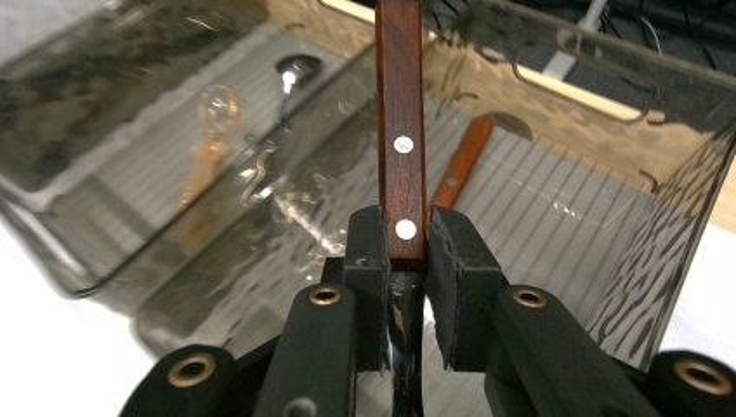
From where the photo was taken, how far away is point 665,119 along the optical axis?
0.714ft

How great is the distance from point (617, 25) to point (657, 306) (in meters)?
1.638

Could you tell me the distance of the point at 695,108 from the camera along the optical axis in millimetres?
205

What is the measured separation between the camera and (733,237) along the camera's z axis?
0.712 ft

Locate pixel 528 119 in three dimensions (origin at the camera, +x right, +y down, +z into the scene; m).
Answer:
(0.116, -0.064, 0.270)

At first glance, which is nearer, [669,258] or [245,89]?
[669,258]

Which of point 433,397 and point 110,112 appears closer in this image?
point 433,397

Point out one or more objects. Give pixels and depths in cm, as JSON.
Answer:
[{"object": "wooden-handled knife", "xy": [400, 157], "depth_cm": 10.0}]

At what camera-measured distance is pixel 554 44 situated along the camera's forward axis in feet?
0.750

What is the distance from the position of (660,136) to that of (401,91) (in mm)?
201

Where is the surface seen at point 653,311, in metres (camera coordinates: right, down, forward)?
(0.107, 0.039, 0.140)

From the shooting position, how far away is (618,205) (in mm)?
237

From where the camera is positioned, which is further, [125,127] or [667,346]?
[125,127]

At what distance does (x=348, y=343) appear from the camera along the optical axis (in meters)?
0.056

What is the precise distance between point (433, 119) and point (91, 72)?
23.7 cm

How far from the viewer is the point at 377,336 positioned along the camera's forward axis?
72mm

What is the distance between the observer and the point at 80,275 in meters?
0.172

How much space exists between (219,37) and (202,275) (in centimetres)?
24.5
